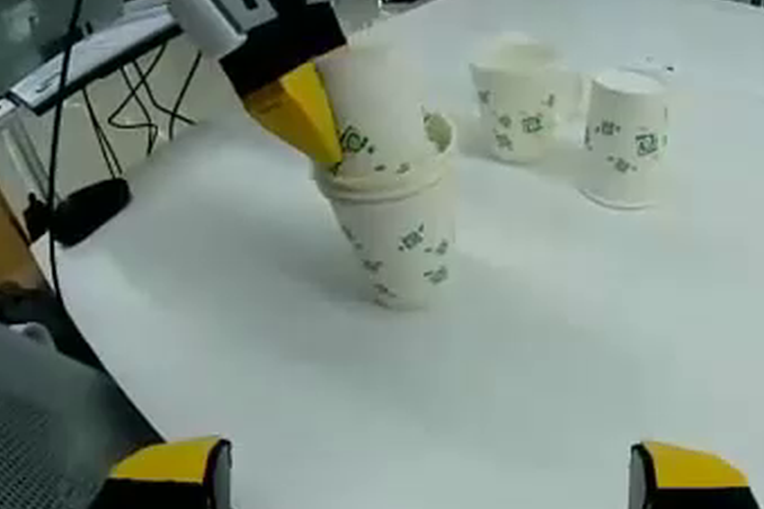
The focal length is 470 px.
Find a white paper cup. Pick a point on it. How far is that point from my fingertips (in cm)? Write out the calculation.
Where the fingertips would meet: at (467, 410), depth ≈ 12.8 cm
White paper cup: at (375, 100), depth ≈ 18.8 cm
Forward = object depth - fingertip depth = 18.8 - 12.8 = 6.0 cm
Right of the fingertips ≈ -3.3 cm
Down from the fingertips ≈ -10.4 cm
Straight-line distance = √(forward² + right² + down²) = √(6.0² + (-3.3)² + (-10.4)²) = 12.5 cm
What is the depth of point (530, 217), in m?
0.324
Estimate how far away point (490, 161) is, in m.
0.388
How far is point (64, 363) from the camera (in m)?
0.229
